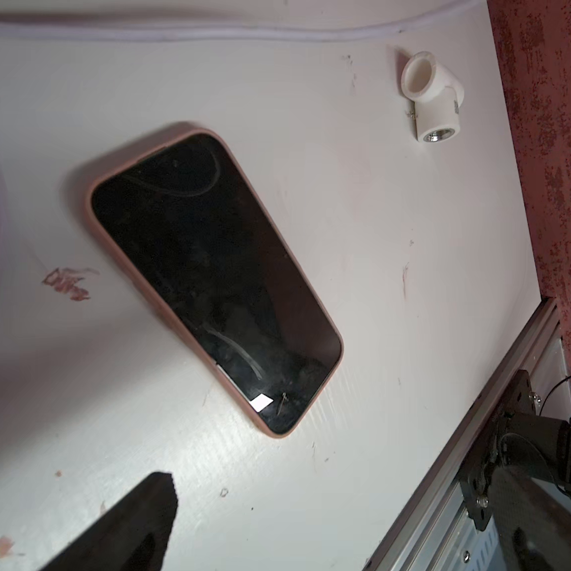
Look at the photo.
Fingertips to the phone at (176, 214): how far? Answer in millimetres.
128 millimetres
